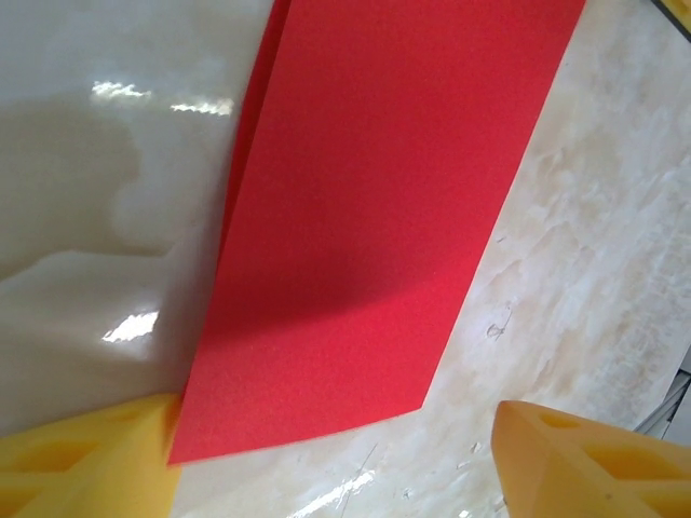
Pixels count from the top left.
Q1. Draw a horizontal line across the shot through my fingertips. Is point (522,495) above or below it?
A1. Below

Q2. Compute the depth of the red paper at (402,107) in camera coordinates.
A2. Around 0.10 metres

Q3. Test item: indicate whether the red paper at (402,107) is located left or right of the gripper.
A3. Right

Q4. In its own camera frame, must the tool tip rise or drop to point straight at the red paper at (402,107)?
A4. Up

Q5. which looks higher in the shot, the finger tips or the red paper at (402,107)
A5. The red paper at (402,107)

